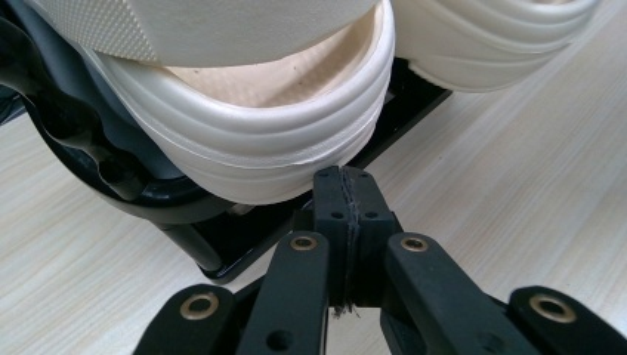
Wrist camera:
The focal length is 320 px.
Q1. quick q: the spot at pixel (99, 145) under 0.2 meters from the cam?
A1. yes

Q2. Can you tell how far the spot at pixel (110, 289) is from the camera? (Unit: metres)
A2. 0.233

Q3. camera to the spot at pixel (262, 224) distance pls
(Unit: metres)
A3. 0.232

Q4. Estimate the camera's range to the spot at pixel (581, 61). (Unit: metres)
A4. 0.298

Q5. The spot at pixel (221, 141) to the spot at pixel (581, 61), how far? (Unit: metres)
A5. 0.362

Q6. Find out if the spot at pixel (402, 147) is farther than 0.5 meters from the camera
A6. no

